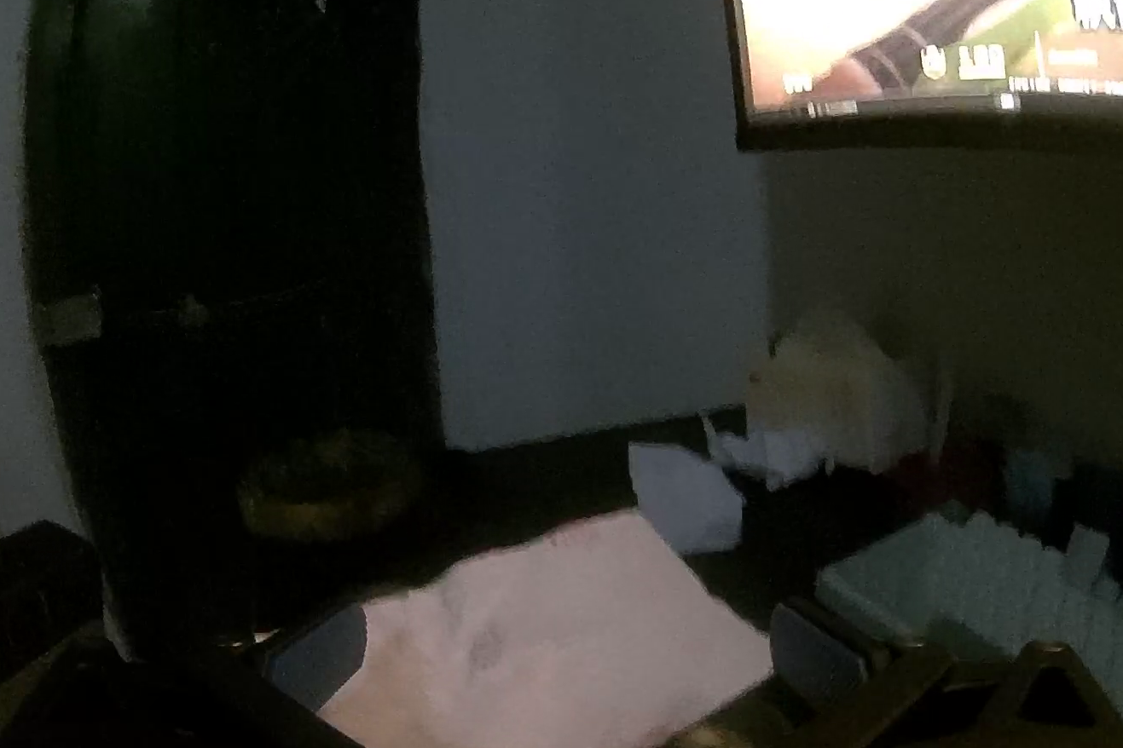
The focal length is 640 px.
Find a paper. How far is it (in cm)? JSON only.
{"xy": [686, 495], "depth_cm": 40.5}
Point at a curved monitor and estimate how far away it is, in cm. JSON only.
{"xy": [946, 10], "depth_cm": 20.0}
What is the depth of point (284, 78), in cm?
88.2
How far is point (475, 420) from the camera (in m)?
1.167
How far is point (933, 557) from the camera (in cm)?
32.3
